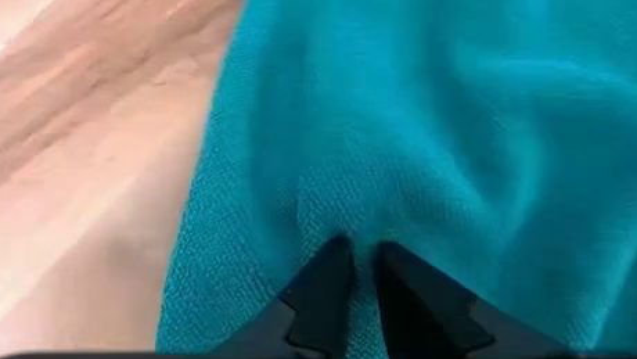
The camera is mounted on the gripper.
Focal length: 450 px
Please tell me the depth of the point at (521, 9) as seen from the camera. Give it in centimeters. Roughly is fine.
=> Somewhere near 12 centimeters.
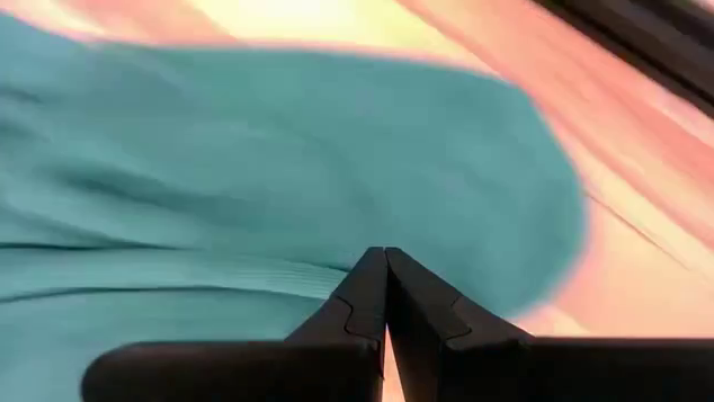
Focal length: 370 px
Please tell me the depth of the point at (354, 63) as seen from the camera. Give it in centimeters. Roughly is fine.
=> Somewhere near 18 centimeters.
